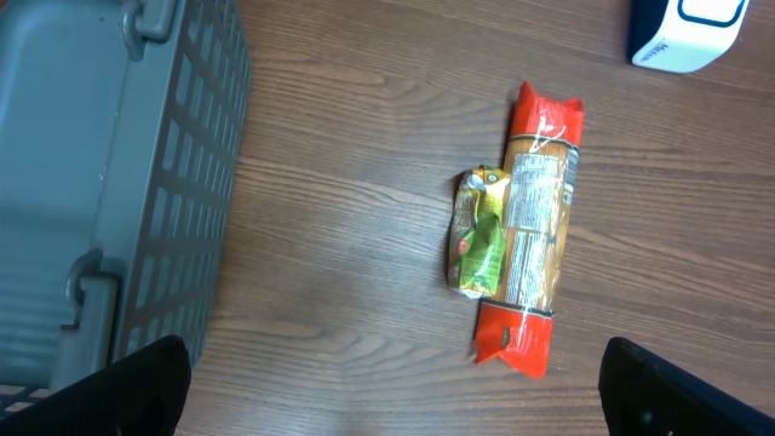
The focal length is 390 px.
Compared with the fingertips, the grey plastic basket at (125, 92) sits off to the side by 11.7 centimetres left.
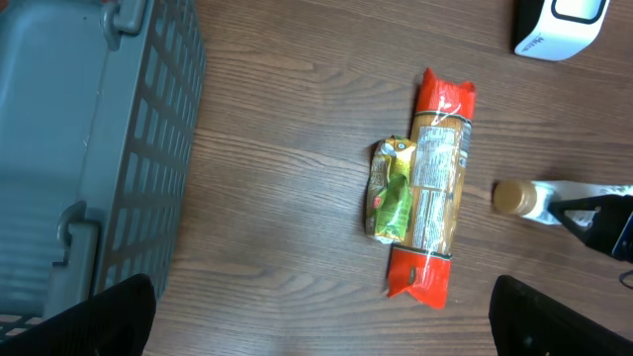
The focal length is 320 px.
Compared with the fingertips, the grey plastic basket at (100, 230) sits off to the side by 11.6 centimetres left.
